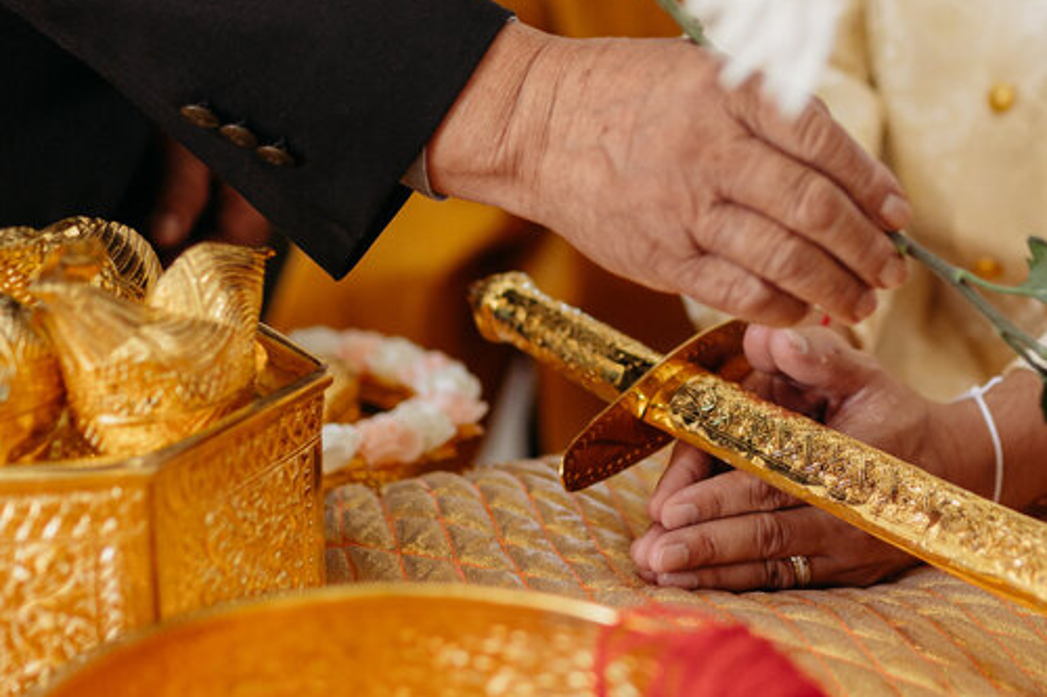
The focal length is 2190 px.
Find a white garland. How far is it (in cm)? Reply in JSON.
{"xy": [411, 415], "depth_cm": 118.7}
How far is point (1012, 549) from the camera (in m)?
0.824
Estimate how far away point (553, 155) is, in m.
0.890
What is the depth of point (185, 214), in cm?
124.9
